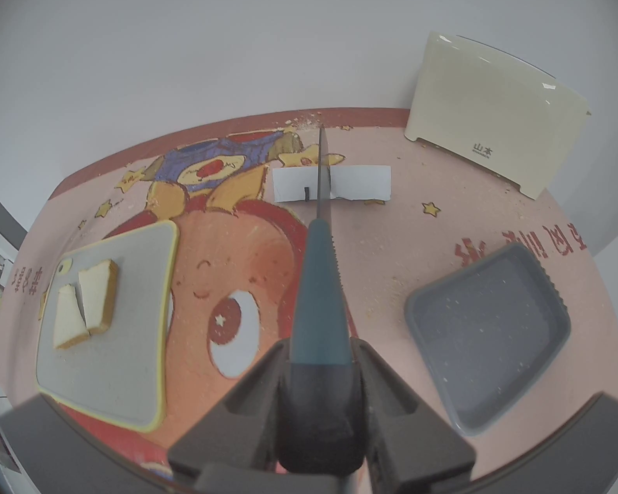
Depth-wise, which is further back, point column 420, row 267 or point column 435, row 381? That's point column 420, row 267.
How far is the dark grey square plate at column 489, row 335 from me, looking through this camera in cm? 11.2 centimeters from the camera.
Which one is closer up, point column 441, row 333 or point column 158, row 192? It's point column 441, row 333.
What distance separates point column 202, row 78 from the camera in cm? Its depth is about 27.4 centimeters.
How far away from the viewer does point column 368, row 110 sit in cm? The depth is 32.5 centimeters.
Between point column 165, row 177 and the dark grey square plate at column 489, row 335, what's the distance in cm? The distance is about 41.5 centimeters.
Could you estimate how far point column 165, row 177 is from the camera in cm? Looks like 25.8 centimeters.
Kindly provide the distance between point column 202, row 78 and point column 158, row 192. Answer in cm. About 23.1 centimeters.
